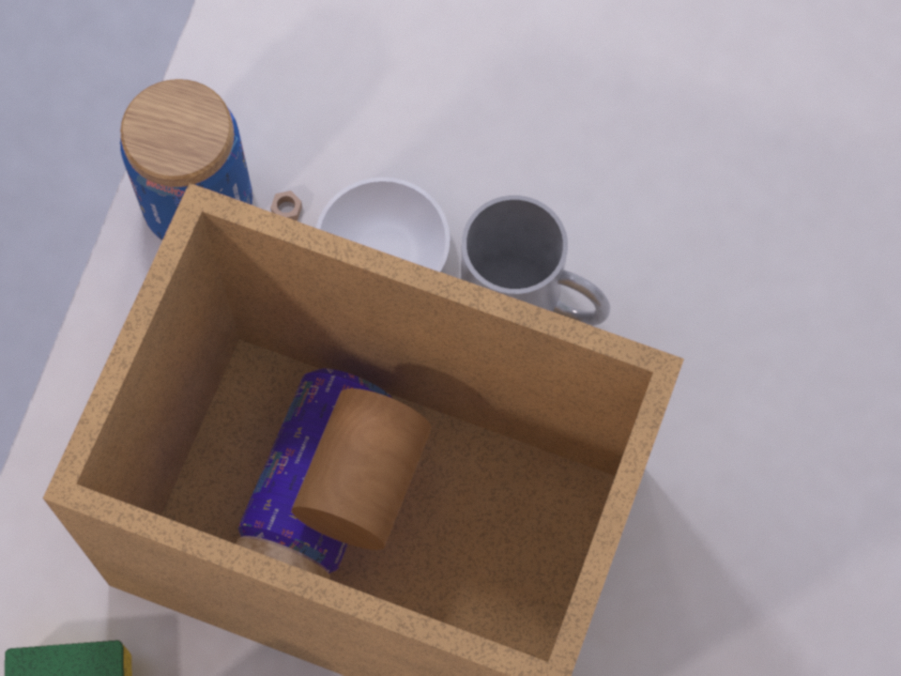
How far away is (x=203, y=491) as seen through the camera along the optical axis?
4.111 feet

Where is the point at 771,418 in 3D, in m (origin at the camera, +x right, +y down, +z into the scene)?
(0.216, 0.054, 1.276)

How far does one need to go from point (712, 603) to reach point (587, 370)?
22.9cm

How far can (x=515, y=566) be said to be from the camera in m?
1.237

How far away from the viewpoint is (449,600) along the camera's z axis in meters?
1.229

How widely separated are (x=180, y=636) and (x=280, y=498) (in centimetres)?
12.2

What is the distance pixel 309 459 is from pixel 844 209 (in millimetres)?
423

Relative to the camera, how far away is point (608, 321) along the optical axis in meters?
1.298

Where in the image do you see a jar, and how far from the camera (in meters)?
[181,148], 1.211 meters

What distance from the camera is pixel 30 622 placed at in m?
1.226

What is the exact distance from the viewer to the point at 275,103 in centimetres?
135.3

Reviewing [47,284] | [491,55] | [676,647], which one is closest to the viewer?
[676,647]

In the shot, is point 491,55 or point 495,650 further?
point 491,55

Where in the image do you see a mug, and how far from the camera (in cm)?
(526, 257), 130.9 cm

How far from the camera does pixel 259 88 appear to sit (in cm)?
135.7

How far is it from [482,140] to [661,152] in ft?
0.415

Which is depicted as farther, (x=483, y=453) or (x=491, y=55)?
(x=491, y=55)

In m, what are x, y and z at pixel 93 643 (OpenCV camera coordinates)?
(-0.222, 0.190, 1.181)

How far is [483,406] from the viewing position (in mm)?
1224
